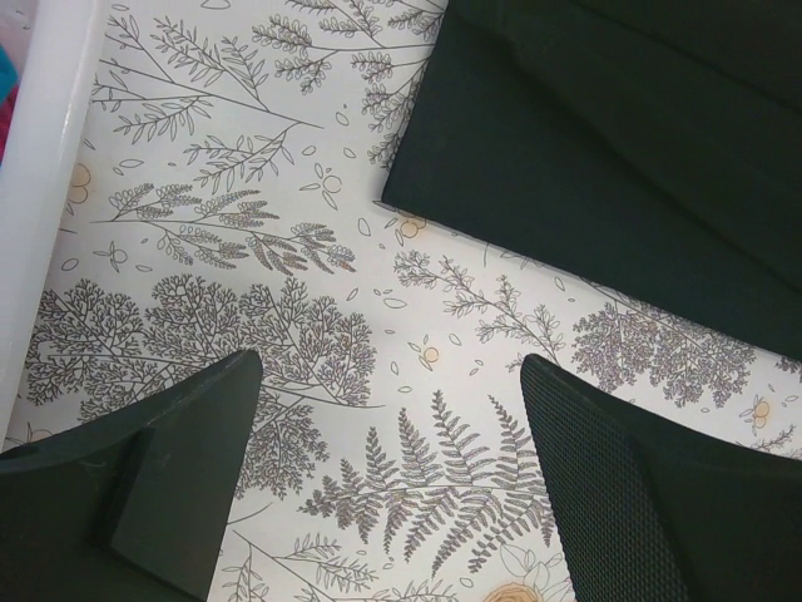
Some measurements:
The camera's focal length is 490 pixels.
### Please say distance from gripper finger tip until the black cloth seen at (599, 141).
about 0.17 meters

